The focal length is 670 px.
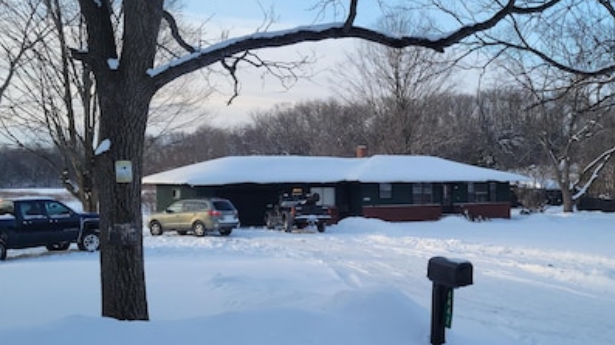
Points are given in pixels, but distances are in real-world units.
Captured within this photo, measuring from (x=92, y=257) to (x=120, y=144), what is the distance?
1261 centimetres

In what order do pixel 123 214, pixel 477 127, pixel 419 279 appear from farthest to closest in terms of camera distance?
pixel 477 127
pixel 419 279
pixel 123 214

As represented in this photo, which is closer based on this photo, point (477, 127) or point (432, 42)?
point (432, 42)

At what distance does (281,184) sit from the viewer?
1398 inches

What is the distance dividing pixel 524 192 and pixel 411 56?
14208 millimetres

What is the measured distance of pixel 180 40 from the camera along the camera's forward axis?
881 cm

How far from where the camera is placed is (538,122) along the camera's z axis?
46.0 metres

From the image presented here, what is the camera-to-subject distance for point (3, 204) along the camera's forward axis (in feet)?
67.6

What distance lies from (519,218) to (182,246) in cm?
2366

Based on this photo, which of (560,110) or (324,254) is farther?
(560,110)

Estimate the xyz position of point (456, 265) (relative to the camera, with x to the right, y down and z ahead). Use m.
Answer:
(1.42, 0.88, 6.25)

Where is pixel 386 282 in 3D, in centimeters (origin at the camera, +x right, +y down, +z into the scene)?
(158, 220, 1318)

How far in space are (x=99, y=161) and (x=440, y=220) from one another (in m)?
30.7

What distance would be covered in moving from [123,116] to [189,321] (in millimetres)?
2183

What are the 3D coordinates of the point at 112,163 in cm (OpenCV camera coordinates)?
(-197, -9, 688)

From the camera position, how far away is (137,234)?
272 inches

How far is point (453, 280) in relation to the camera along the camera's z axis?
20.5 feet

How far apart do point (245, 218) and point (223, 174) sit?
2671mm

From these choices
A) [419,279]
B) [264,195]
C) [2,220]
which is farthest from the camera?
[264,195]

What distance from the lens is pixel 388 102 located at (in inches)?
2027

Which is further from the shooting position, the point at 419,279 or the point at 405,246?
the point at 405,246

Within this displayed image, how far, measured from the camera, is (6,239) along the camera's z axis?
1909cm

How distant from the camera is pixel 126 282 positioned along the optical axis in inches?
268
